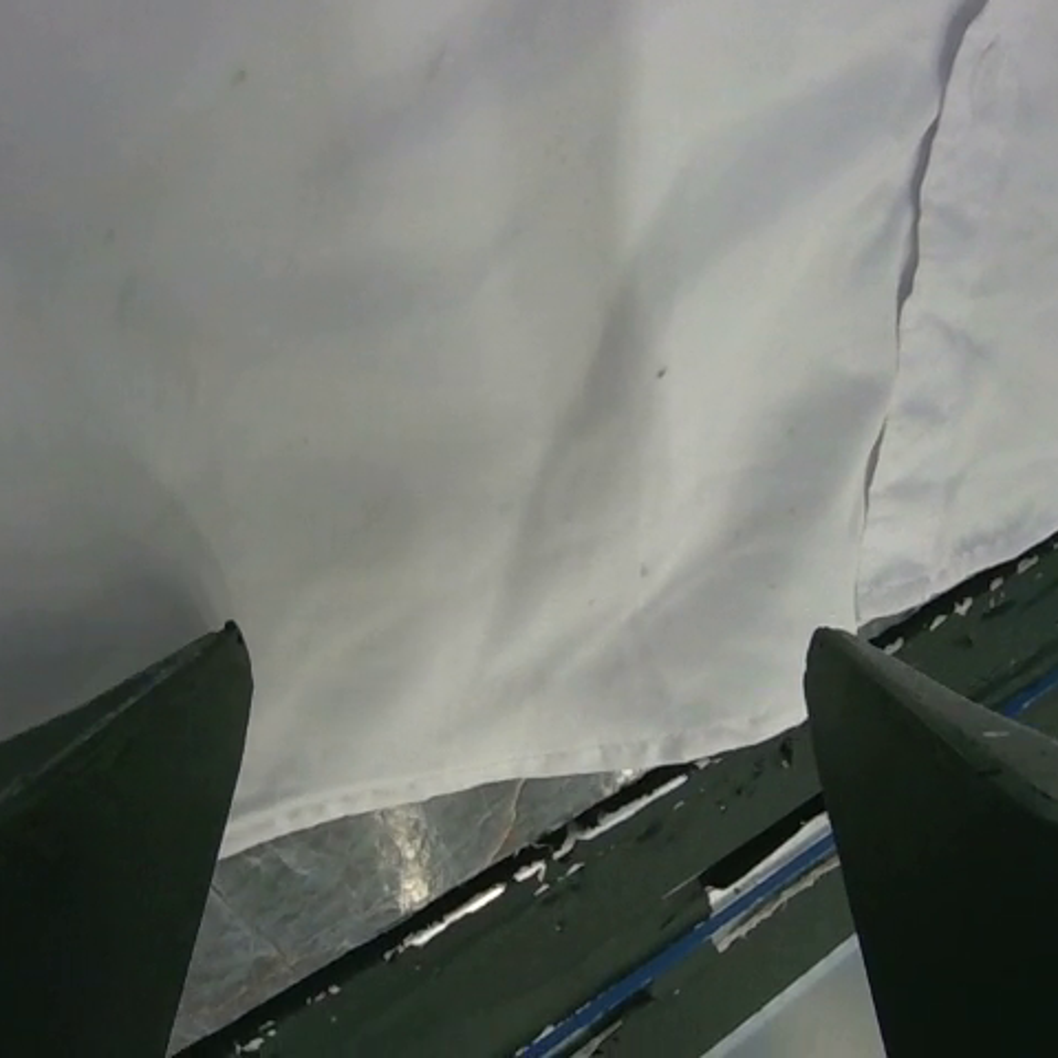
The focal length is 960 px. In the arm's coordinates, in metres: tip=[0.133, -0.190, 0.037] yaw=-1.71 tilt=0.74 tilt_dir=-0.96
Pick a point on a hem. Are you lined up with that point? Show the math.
Hem: at (472, 779)
Spot straight below the gripper: (438, 584)
Gap right in the picture ≈ 0.005 m
Gap up in the picture ≈ -0.046 m
Picture right, in the arm's axes = (cos(yaw), sin(yaw)) = (cos(-1.71), sin(-1.71)) = (-0.139, -0.990)
Picture up, in the arm's axes = (-sin(yaw), cos(yaw)) = (0.990, -0.139)
Move = gap right × picture right + gap up × picture up = 0.005 × (-0.139, -0.990) + (-0.046) × (0.990, -0.139) = (-0.046, 0.001) m
Goal = tip + move = (0.133, -0.190) + (-0.046, 0.001) = (0.087, -0.189) m
Distance to move = √((-0.046)² + 0.001²) = 0.046 m
Lined up (within 0.02 m)? 0.046 ≥ 0.02, so no
